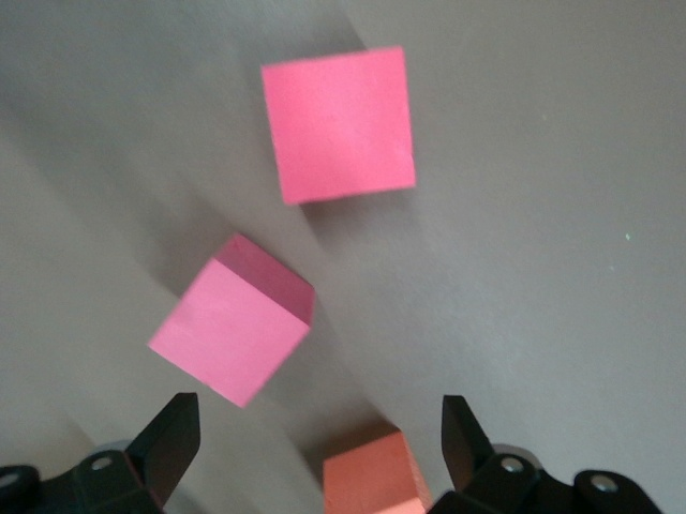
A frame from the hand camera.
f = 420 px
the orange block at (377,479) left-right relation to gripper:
right
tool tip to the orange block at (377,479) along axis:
0.096 m
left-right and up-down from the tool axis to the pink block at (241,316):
0.042 m to the left / 0.031 m up
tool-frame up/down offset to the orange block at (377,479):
0.087 m down
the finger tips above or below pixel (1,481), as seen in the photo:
above
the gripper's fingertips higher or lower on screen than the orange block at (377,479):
higher
